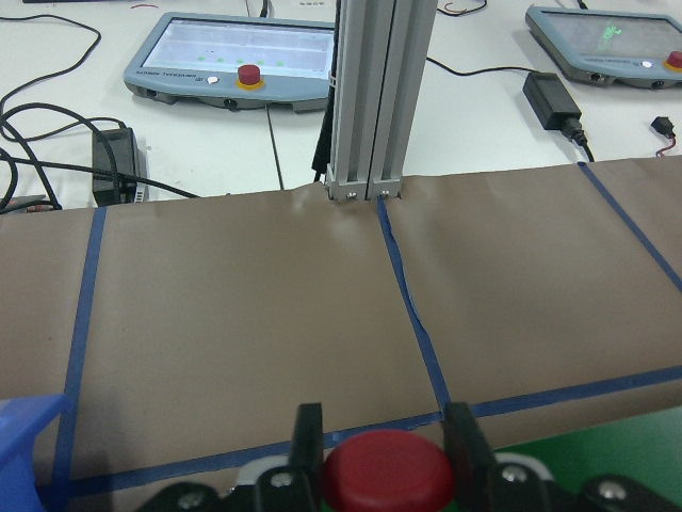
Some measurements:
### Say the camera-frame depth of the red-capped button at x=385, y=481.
5.2 in

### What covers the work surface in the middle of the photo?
It is covered with brown paper marked off with strips of blue tape.

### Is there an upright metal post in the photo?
Yes, there is.

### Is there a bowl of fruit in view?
No, there isn't.

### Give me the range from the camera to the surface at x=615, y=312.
15.9 in

